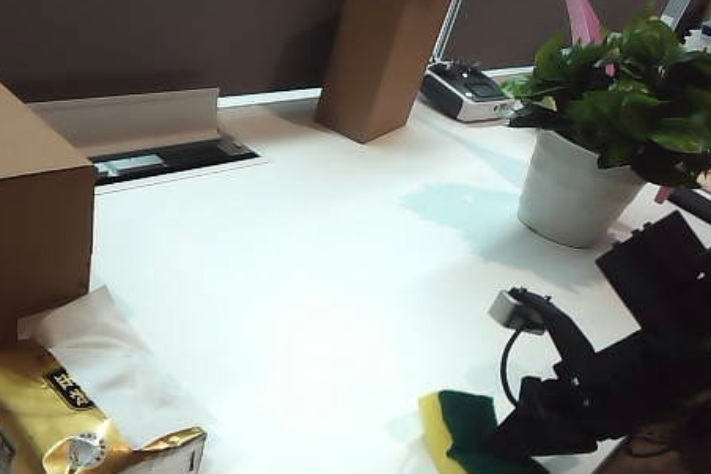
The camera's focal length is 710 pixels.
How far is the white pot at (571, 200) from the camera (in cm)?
91.1
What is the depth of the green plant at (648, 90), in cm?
81.8
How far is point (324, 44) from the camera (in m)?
1.12
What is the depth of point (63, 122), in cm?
82.1
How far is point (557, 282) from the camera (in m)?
0.88
